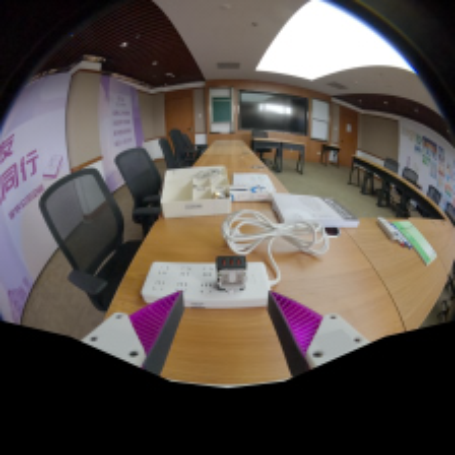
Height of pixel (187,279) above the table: 26 millimeters
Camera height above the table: 260 millimeters
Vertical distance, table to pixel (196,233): 0 millimeters
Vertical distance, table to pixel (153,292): 28 millimeters
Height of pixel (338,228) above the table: 0 millimeters
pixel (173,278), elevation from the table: 27 millimeters
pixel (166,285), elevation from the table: 27 millimeters
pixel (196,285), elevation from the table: 26 millimeters
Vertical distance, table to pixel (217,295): 27 millimeters
